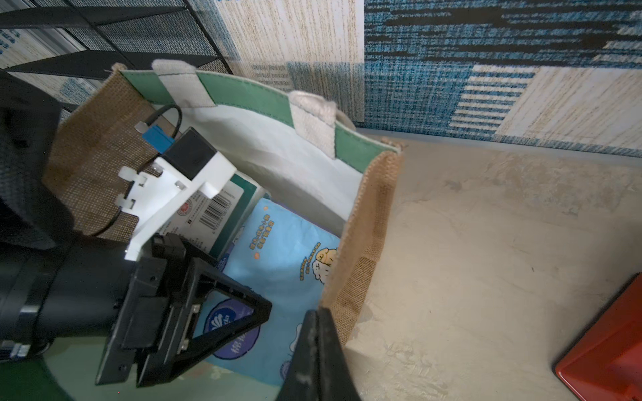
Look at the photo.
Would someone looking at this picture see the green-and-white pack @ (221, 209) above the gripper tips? Yes.
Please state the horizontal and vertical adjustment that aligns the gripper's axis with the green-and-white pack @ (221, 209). Left by 10.1 centimetres, down by 2.5 centimetres.
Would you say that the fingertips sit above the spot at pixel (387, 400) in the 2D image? Yes.
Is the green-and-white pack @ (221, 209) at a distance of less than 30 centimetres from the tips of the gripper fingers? Yes.
